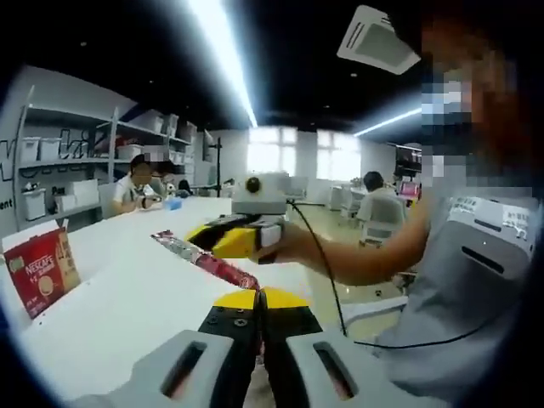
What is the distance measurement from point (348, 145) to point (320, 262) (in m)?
5.514

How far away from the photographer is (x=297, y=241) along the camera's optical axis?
305mm

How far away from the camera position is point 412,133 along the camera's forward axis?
3.637 meters

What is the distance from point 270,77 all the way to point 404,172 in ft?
9.008

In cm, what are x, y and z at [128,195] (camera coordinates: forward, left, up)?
(118.5, 115.8, 9.2)

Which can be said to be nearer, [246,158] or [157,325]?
[157,325]

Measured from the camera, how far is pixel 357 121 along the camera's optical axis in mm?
4109

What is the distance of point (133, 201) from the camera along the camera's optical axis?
3.838ft

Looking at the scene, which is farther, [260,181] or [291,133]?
[291,133]

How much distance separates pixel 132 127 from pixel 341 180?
5.268 m

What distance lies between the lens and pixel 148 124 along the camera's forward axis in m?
2.624

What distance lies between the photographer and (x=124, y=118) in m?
2.252

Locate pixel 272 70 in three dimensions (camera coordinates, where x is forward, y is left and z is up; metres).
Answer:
(2.316, -0.093, 2.207)

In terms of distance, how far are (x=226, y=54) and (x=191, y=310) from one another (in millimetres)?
2506

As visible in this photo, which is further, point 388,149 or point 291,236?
point 388,149

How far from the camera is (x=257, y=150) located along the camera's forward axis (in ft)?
16.481

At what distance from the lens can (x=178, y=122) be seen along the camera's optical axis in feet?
12.333
